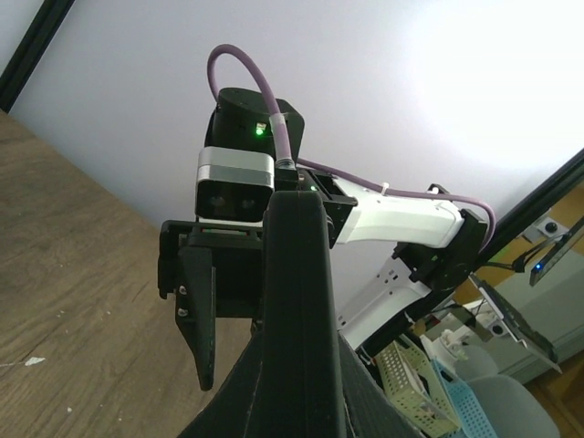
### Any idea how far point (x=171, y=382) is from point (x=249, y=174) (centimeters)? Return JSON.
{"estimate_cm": 43.9}

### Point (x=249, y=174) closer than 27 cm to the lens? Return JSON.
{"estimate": true}

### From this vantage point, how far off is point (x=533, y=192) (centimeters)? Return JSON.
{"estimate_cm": 78.7}

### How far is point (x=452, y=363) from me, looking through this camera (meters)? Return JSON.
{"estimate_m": 1.443}

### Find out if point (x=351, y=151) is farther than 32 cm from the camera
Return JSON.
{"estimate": true}

